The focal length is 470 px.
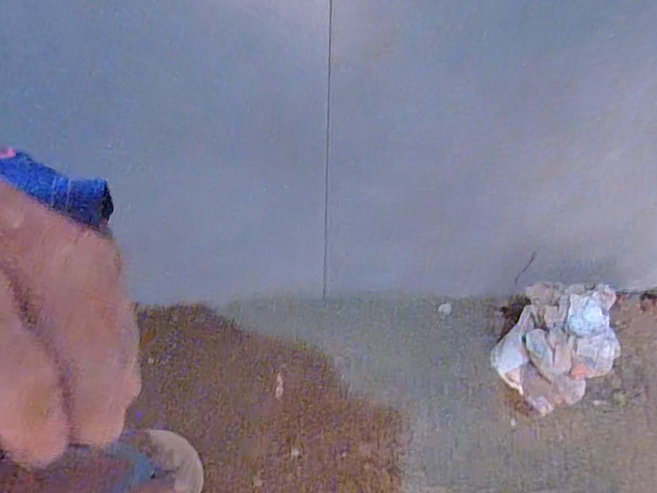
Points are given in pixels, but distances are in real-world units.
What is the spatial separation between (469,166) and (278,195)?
22.5cm

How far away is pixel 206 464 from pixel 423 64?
1.611 ft

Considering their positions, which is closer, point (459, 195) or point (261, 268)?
point (459, 195)

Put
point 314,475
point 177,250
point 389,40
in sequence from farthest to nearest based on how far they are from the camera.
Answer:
1. point 177,250
2. point 314,475
3. point 389,40

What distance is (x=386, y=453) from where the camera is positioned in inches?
22.31

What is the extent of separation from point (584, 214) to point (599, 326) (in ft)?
0.504

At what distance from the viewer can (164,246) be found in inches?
23.92

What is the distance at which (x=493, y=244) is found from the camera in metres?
0.647

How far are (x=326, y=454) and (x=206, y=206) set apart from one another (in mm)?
335

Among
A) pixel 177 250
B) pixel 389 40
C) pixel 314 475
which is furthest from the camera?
pixel 177 250

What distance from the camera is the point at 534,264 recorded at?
67.2 cm

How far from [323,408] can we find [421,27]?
466 mm

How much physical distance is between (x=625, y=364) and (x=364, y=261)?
0.410m

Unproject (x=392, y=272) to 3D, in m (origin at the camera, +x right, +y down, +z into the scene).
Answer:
(0.096, 0.039, 0.705)

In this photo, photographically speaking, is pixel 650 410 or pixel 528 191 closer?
pixel 528 191

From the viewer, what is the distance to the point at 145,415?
56.9cm

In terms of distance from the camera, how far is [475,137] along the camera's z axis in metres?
0.485

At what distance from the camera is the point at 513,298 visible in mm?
715

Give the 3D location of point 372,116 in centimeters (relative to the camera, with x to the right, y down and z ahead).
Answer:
(4.1, -12.2, 44.0)

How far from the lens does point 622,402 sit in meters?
0.632

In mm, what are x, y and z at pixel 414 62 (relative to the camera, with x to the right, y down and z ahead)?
(65, -140, 355)

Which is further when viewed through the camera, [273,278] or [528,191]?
[273,278]

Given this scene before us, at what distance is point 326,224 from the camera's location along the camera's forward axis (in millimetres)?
611
